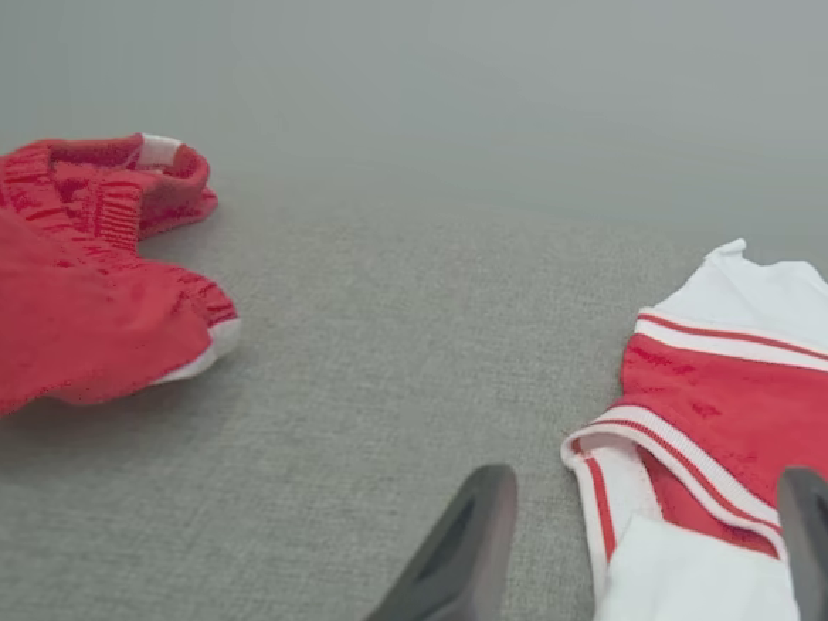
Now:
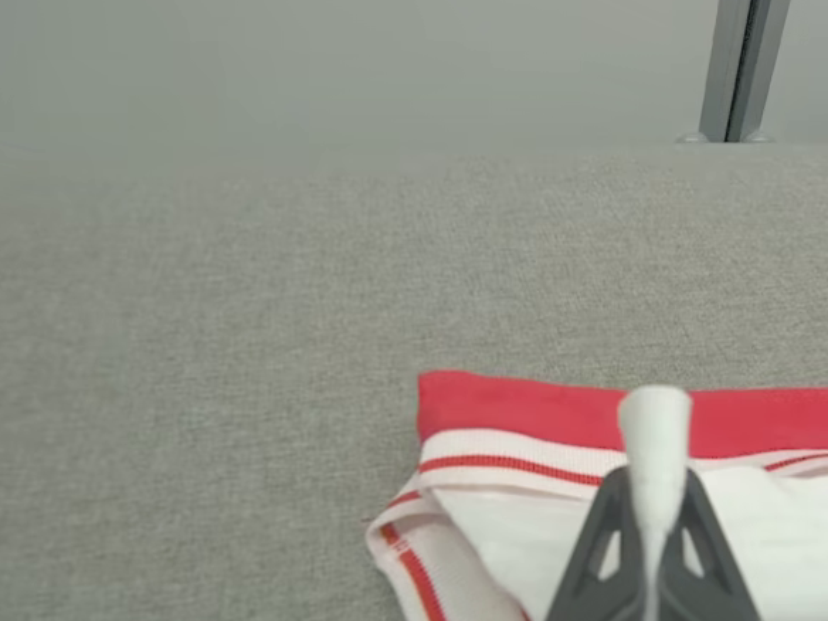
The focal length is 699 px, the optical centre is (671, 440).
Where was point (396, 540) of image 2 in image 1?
[581, 452]
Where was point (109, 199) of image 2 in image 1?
[416, 209]
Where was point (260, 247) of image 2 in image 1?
[517, 259]
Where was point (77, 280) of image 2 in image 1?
[388, 250]
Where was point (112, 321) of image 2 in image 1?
[409, 279]
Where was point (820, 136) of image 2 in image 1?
out of view
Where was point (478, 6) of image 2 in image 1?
[701, 142]
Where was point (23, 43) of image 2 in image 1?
[356, 106]
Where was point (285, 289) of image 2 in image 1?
[531, 287]
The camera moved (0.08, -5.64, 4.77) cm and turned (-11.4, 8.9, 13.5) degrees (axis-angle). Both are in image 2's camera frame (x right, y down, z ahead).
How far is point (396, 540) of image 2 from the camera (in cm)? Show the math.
Same point in image 1: (581, 452)
Lens distortion: small
With the camera's turn undone = (581, 452) rotated by (11.4, -8.9, -13.5) degrees = (455, 346)
Disparity in y = 346 - 540 = -194 px
Pixels from centre = 346 - 440 = -94 px
Depth = (focal length * move down - pixels from centre * move ahead) / disparity = (699 * (-5.64) - (-94) * 4.77) / (-194) = (-3942.36 - (-448.38)) / (-194) = -3493.98 / (-194) = 18.0 cm
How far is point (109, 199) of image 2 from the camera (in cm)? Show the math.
Same point in image 1: (416, 209)
Lens distortion: too large to triangulate
Depth by eye: about 28.2 cm
